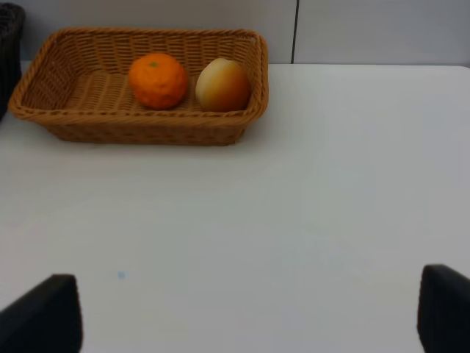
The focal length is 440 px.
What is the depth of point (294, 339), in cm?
38.6
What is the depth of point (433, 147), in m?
0.554
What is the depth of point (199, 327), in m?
0.394
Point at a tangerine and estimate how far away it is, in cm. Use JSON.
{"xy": [158, 81], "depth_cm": 55.6}
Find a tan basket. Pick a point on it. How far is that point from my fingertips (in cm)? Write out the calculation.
Where the fingertips would meet: pixel (251, 293), depth: about 12.0 cm
Tan basket: pixel (139, 121), depth: about 49.4 cm
Ahead = object depth - fingertip depth = 49.4 - 12.0 = 37.4 cm
Right of the fingertips: about -10.9 cm
Down from the fingertips: about -9.5 cm
Straight-line distance = sqrt(ahead^2 + right^2 + down^2) = sqrt(37.4^2 + (-10.9)^2 + (-9.5)^2) = 40.1 cm
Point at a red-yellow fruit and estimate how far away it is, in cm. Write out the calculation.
Pixel: (222, 85)
Edges: (196, 85), (250, 85)
Size in the image = 250 - 196 = 54 px
Physical size: about 6.9 cm
Depth = focal length * physical size / size in the image = 440 * 6.9 / 54 = 56.2 cm
